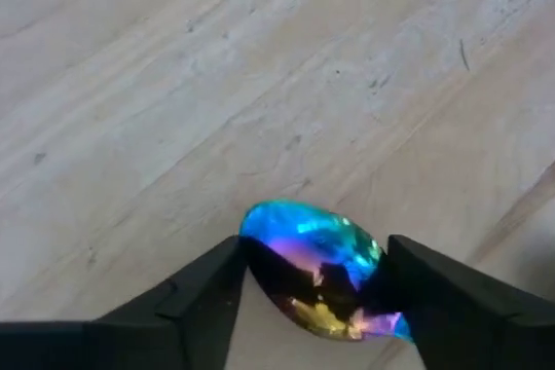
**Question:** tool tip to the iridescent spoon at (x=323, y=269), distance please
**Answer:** Something like 2.2 centimeters.

